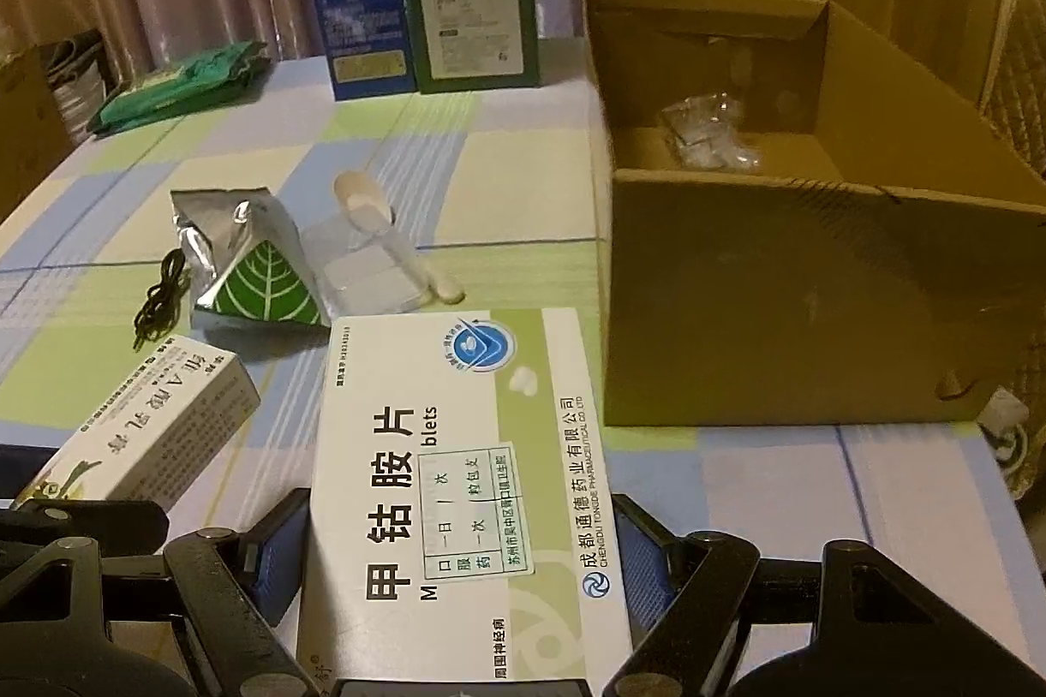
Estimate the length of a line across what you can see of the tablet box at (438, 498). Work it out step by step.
Real size ≈ 6.2 cm
Opposite edges: (311, 496), (611, 503)
Size in pixels = √((611 − 311)² + (503 − 496)²) = 300 px
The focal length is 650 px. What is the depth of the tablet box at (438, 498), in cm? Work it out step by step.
Distance from the camera = focal length × real size ÷ size in pixels = 650 × 6.2 ÷ 300 = 13.4 cm
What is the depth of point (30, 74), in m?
1.150
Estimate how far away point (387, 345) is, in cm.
15.7
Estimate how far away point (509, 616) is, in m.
0.112
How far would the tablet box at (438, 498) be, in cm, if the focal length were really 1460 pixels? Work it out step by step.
Distance from the camera = focal length × real size ÷ size in pixels = 1460 × 6.2 ÷ 300 = 30.2 cm
